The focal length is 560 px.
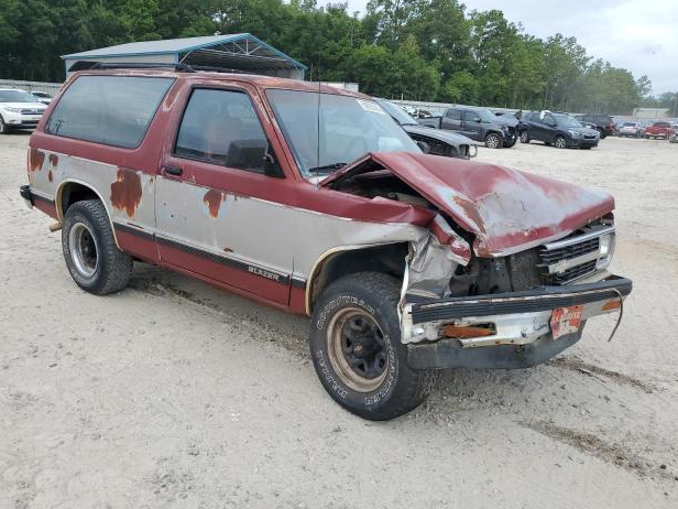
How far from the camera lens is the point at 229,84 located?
3.90 metres

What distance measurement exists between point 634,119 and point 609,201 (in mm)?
66713

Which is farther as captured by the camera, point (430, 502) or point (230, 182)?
point (230, 182)

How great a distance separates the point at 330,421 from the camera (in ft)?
10.7

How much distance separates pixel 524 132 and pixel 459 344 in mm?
27494

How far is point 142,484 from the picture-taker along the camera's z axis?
106 inches

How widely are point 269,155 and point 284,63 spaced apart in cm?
1281

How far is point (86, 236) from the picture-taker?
5.08 meters

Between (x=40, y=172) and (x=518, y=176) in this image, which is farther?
(x=40, y=172)

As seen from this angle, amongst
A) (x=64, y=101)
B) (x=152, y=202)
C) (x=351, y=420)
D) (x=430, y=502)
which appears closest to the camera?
(x=430, y=502)

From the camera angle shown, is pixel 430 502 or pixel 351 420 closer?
pixel 430 502

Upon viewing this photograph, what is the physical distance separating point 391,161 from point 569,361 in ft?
7.03

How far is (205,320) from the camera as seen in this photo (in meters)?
4.56

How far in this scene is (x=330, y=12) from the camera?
6569 cm

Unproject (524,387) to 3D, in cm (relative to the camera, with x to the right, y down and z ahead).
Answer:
(122, 87, 372)

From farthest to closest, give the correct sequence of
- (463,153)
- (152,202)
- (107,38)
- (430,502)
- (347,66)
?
(347,66) → (107,38) → (463,153) → (152,202) → (430,502)

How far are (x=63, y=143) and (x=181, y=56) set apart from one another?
32.4 feet

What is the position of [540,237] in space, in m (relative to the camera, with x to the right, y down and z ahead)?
(1.09, -0.09, 3.03)

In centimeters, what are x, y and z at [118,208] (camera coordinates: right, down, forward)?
(-180, -37, 457)

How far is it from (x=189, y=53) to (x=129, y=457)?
12046mm

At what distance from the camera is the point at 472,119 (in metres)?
24.9

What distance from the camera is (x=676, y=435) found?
3238 millimetres

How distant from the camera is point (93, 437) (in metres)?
3.00
